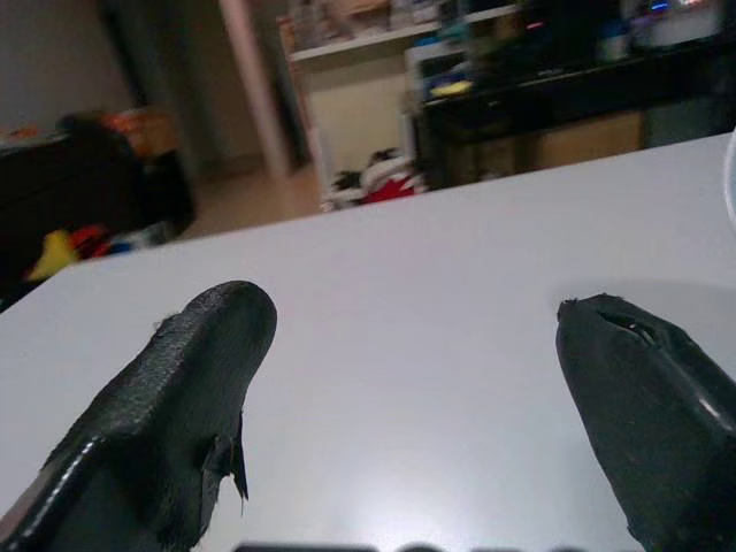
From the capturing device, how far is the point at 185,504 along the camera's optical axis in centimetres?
6.7

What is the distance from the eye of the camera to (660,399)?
0.224 ft

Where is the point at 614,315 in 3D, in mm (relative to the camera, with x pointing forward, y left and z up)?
(80, -42, -7)

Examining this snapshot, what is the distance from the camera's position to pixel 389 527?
22.7cm

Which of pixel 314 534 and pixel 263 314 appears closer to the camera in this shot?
pixel 263 314

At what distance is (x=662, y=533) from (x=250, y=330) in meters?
0.075

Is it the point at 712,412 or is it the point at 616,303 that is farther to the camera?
the point at 616,303

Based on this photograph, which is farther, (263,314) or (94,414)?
(263,314)

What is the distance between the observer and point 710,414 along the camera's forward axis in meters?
0.061

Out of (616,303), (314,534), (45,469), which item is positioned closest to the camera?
(45,469)

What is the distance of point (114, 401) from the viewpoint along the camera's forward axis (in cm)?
6.2

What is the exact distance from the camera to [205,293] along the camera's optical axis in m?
0.089

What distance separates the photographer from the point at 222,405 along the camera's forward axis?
0.076 metres

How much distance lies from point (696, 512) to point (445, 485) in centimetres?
19.1

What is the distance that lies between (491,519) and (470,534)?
0.012 metres

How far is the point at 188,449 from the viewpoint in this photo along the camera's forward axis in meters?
0.066

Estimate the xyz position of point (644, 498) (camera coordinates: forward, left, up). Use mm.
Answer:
(73, -43, -35)

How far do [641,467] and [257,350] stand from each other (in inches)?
2.76

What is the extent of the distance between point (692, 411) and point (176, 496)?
7.2 centimetres

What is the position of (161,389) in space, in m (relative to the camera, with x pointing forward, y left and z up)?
(0.063, 0.028, -0.015)

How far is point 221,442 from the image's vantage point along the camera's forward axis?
76mm

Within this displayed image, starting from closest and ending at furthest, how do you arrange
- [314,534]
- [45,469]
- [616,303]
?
[45,469] → [616,303] → [314,534]

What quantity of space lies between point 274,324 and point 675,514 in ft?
0.263
